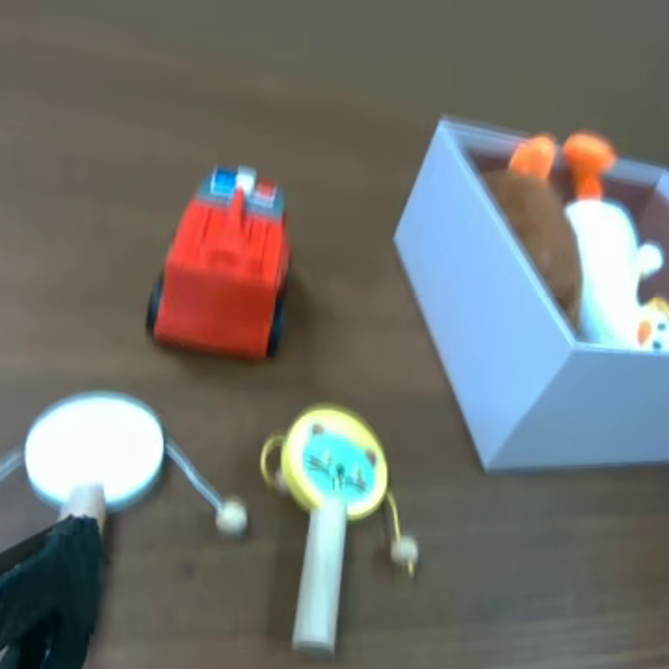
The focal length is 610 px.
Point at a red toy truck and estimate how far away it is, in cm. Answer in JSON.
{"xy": [216, 305], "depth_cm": 26.5}
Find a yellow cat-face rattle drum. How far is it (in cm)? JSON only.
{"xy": [331, 476], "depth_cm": 25.5}
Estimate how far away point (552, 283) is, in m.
0.32
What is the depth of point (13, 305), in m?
0.29
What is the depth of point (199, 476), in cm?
25.3
